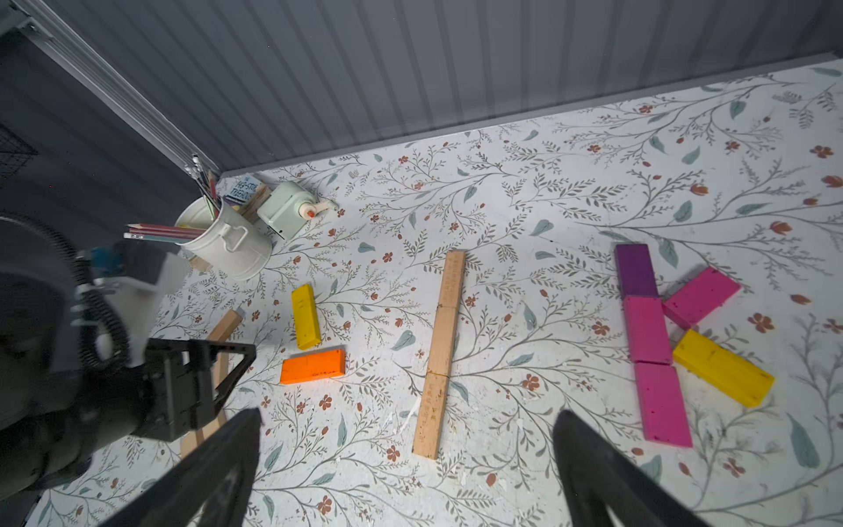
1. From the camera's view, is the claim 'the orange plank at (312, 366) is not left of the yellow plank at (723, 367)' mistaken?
Yes
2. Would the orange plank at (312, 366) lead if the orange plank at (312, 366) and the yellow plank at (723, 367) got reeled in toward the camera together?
No
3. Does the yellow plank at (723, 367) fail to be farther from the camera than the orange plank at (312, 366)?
Yes
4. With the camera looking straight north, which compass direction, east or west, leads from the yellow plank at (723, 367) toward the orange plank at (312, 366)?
West
